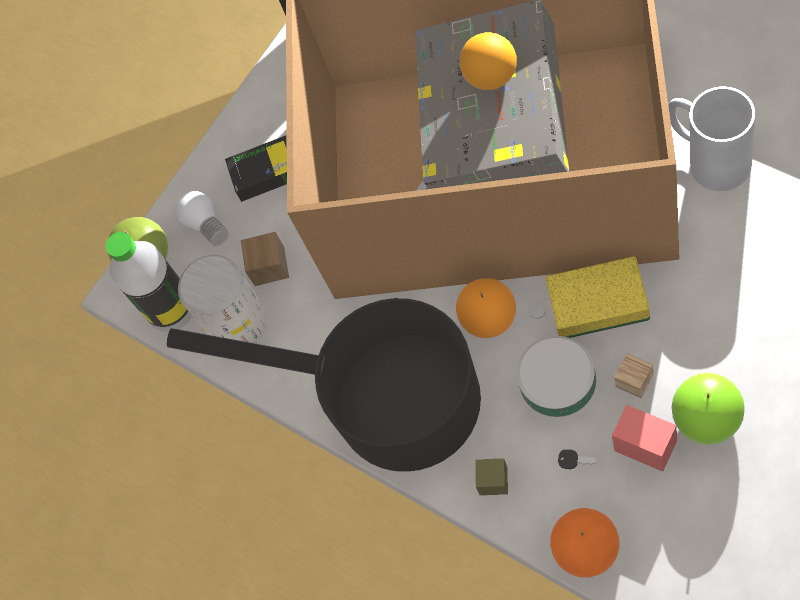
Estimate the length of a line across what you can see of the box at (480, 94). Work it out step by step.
True span ≈ 15.8 cm
Endpoints: (419, 101), (560, 86)
Span in the image = sqrt((560 - 419)^2 + (101 - 86)^2) = 142 px
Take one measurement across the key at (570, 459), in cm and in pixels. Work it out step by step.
True span ≈ 3.9 cm
Endpoints: (558, 459), (594, 459)
Span in the image = 594 - 558 = 36 px
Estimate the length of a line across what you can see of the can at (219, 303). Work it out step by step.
True span ≈ 7.1 cm
Endpoints: (196, 321), (247, 283)
Span in the image = sqrt((247 - 196)^2 + (321 - 283)^2) = 64 px
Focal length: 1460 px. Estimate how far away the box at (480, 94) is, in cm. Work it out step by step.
Depth = focal length * true span / span in the image = 1460 * 15.8 / 142 = 162.5 cm
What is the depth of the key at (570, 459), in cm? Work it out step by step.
Depth = focal length * true span / span in the image = 1460 * 3.9 / 36 = 158.2 cm
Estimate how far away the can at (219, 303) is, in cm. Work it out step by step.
Depth = focal length * true span / span in the image = 1460 * 7.1 / 64 = 162.0 cm
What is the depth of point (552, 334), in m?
1.642
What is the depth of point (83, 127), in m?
2.659
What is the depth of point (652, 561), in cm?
151.7
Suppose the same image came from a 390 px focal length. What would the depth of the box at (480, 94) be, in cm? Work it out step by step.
Depth = focal length * true span / span in the image = 390 * 15.8 / 142 = 43.4 cm
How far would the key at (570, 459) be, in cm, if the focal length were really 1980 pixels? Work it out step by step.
Depth = focal length * true span / span in the image = 1980 * 3.9 / 36 = 214.5 cm
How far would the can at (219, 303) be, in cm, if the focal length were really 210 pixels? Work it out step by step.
Depth = focal length * true span / span in the image = 210 * 7.1 / 64 = 23.3 cm
